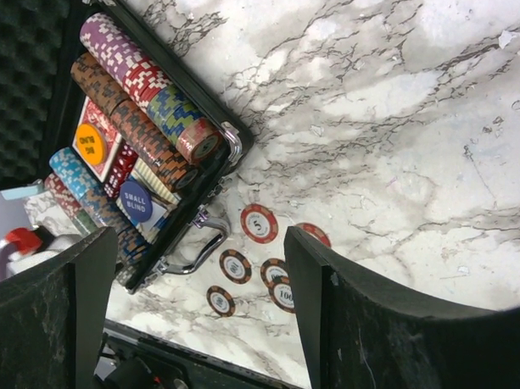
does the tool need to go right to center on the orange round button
No.
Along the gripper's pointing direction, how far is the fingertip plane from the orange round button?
9.0 inches.
